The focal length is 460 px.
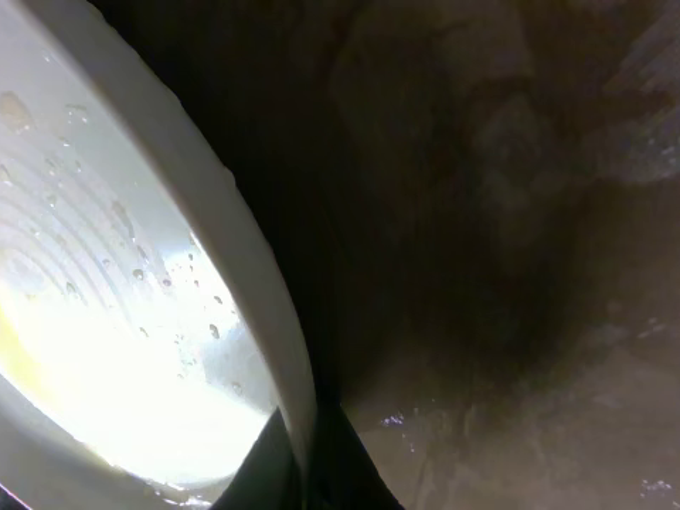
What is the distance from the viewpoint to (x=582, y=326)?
0.07m

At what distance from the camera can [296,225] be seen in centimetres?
8.3

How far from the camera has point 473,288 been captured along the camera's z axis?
0.07 metres

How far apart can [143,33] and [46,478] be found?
0.17 metres

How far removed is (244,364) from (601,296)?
6.9 cm

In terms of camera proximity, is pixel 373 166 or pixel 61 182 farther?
pixel 61 182

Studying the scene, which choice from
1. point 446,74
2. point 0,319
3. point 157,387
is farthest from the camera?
point 0,319

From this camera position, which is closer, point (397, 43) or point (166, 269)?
point (397, 43)

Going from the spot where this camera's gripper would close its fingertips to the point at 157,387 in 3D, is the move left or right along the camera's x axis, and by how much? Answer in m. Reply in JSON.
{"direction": "left", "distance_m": 0.043}

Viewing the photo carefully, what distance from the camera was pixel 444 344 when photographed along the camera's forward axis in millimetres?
82

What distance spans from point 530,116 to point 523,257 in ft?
0.07

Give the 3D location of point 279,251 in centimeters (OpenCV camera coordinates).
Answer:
(-1.2, -0.1, 8.7)

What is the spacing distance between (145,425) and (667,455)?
12.9 cm

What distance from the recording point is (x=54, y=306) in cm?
12.6

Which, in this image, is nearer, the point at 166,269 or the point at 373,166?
the point at 373,166

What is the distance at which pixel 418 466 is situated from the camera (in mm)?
100

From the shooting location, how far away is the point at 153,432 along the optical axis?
0.14 meters

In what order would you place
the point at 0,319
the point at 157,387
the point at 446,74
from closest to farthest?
the point at 446,74
the point at 157,387
the point at 0,319

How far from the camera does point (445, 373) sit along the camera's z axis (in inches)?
3.35

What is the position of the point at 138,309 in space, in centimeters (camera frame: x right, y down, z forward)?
(-4.8, 1.3, 10.7)

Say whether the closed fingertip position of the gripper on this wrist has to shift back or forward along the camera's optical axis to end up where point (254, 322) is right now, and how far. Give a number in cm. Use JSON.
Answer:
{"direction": "back", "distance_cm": 2.4}

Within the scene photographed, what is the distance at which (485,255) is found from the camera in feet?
0.23

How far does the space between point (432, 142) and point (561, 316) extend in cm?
3.3

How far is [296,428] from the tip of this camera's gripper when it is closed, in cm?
1.8

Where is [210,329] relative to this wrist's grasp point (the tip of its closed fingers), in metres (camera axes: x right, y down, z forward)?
(-0.022, -0.018, 0.005)

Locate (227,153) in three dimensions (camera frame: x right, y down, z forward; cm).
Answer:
(-2.0, -1.8, 8.2)

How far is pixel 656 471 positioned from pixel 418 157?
0.06m
